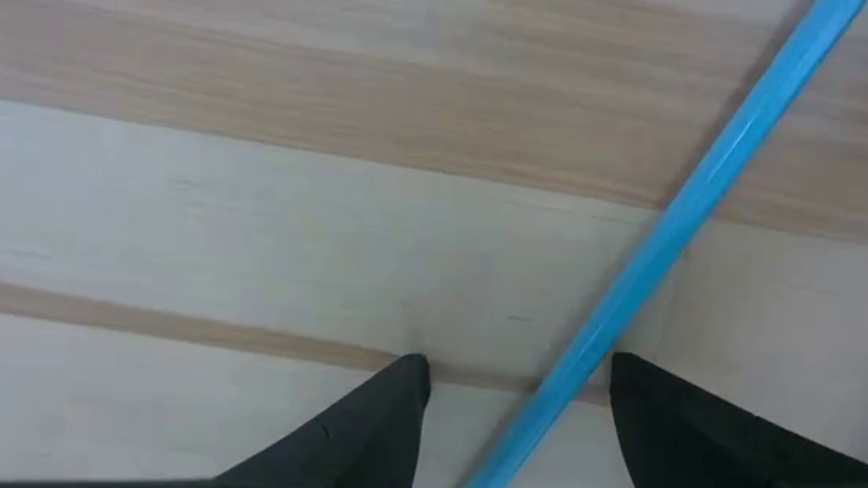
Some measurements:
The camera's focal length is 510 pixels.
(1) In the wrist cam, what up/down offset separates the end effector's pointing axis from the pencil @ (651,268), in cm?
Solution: up by 2.5
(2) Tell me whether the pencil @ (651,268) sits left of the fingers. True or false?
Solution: false
